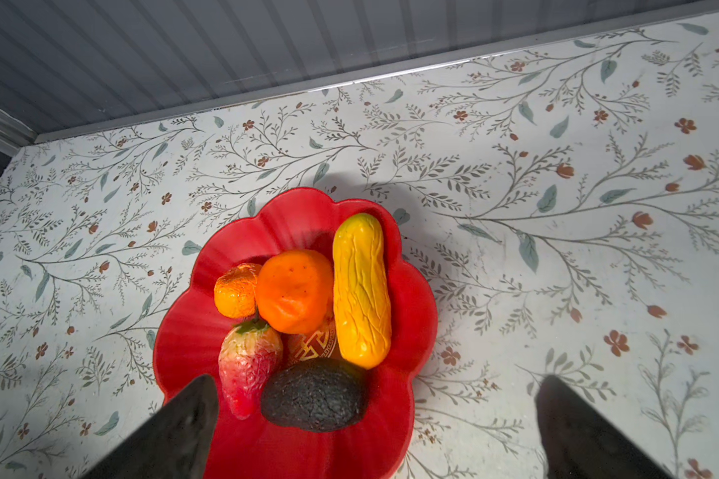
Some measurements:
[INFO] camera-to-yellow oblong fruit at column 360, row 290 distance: 11 in
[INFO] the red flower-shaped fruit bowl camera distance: 10 in
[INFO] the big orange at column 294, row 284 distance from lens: 11 in
